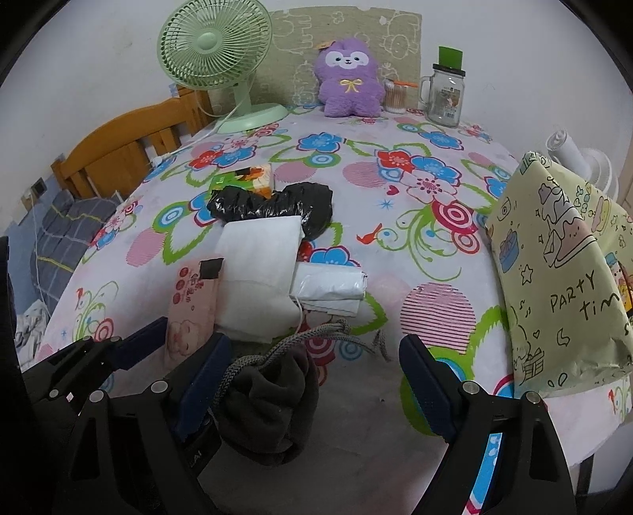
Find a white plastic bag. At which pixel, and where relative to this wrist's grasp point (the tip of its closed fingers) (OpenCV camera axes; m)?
(330, 287), offset (0.009, -0.027, 0.024)

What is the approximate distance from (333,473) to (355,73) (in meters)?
0.58

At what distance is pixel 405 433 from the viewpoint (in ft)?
0.35

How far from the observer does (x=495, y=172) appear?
0.28 m

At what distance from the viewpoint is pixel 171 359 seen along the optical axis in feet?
0.45

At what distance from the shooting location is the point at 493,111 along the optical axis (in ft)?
1.42

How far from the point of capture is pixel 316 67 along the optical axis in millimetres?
395

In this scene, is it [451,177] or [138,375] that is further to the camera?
[451,177]

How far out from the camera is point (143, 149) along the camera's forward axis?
0.60m

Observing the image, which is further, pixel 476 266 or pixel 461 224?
pixel 461 224

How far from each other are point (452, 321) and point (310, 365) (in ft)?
0.34

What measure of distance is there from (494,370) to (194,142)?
1.940ft

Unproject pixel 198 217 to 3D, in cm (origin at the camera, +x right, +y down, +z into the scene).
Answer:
(-12.9, -6.0, 24.4)

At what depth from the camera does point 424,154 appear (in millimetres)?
304

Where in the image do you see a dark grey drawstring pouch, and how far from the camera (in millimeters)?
(273, 396), 97 millimeters

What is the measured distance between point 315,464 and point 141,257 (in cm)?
24.9

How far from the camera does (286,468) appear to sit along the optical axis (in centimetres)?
10.2

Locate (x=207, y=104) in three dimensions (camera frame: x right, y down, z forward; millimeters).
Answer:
(-297, -463, 514)

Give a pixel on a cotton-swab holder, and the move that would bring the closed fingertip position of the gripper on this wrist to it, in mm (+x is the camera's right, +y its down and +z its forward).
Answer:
(396,97), offset (181, -425, 292)

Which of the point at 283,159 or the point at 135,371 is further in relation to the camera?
the point at 283,159
